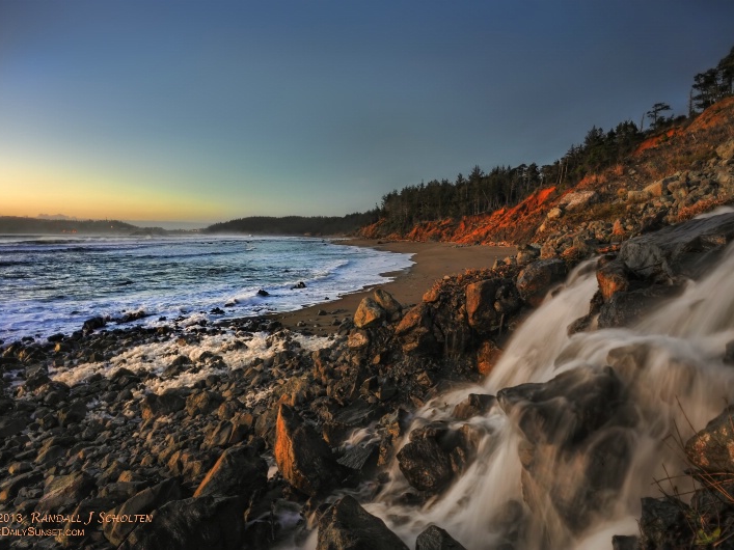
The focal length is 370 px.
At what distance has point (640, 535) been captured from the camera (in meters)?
3.18

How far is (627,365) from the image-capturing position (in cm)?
502

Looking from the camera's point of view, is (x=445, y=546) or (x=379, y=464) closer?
(x=445, y=546)

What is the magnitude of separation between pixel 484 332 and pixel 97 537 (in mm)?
7690

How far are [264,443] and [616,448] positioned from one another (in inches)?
224

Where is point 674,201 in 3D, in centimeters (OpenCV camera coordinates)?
(1468, -348, 1667)

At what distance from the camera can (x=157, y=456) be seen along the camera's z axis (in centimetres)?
689

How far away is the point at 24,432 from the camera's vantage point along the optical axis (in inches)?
321

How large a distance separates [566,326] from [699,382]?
291 cm

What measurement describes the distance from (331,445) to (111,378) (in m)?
7.38

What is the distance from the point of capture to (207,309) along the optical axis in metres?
18.7

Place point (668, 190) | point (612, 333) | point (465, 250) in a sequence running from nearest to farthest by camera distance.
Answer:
point (612, 333) → point (668, 190) → point (465, 250)

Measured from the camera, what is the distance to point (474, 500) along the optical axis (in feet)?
17.0

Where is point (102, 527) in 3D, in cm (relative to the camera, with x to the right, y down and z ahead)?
(-364, 350, 525)

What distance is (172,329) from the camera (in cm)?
1505

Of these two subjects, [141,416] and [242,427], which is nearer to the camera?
[242,427]

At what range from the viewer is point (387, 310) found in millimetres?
9350

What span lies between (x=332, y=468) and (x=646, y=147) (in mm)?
66758

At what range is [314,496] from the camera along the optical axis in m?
5.64

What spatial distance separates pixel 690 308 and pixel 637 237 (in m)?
3.24

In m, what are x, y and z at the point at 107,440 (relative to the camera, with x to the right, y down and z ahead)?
(-5.26, 3.38, 7.74)

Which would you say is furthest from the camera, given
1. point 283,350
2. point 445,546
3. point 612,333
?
point 283,350

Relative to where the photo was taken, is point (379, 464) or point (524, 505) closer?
point (524, 505)
